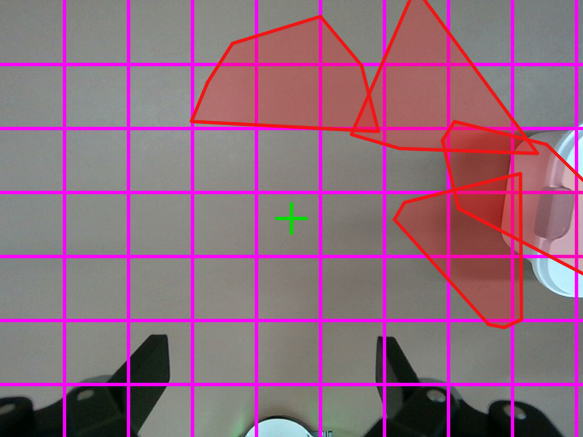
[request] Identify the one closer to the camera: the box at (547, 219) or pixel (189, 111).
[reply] The box at (547, 219), it seems.
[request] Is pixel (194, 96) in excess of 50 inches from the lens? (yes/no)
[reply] no
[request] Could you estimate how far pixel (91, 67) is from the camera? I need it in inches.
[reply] Depth: 21.8 inches.
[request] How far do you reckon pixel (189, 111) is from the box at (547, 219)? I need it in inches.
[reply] It's about 21.0 inches.
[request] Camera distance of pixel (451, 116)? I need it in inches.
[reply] Maybe 22.1 inches.
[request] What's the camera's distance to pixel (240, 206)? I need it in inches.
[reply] Approximately 23.8 inches.
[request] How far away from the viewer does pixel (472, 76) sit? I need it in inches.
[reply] About 21.5 inches.
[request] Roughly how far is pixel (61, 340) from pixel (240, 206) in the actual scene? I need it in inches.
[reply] About 17.5 inches apart.
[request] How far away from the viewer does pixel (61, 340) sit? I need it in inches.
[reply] The camera is 26.6 inches from pixel (61, 340).
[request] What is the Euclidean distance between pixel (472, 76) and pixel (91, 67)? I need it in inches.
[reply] It comes to 23.6 inches.
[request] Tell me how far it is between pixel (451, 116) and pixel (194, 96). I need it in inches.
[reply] Somewhere around 16.2 inches.
